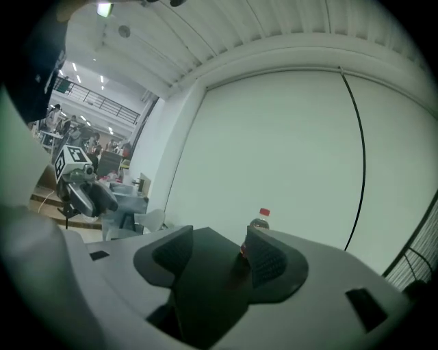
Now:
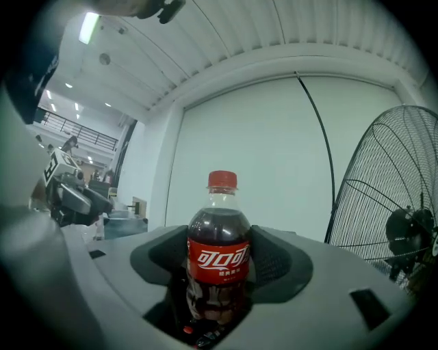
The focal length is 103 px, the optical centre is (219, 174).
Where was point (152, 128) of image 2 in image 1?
[170, 106]
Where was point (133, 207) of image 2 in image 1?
[138, 184]
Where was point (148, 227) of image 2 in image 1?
[148, 207]
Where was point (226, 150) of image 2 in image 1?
[244, 140]
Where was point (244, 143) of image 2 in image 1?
[267, 137]
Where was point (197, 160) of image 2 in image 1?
[209, 147]
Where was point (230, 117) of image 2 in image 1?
[256, 104]
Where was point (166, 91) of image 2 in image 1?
[190, 68]
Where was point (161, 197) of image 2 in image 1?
[166, 179]
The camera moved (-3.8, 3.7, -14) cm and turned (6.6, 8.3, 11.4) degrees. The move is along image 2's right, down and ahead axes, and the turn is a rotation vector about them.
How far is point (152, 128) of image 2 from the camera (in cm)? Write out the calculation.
In image 1: (170, 106)
Lens distortion: too large to triangulate
Depth by eye: about 161.7 cm
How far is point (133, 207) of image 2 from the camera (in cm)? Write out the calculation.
In image 1: (138, 184)
Lens distortion: too large to triangulate
Depth by eye: about 110.1 cm
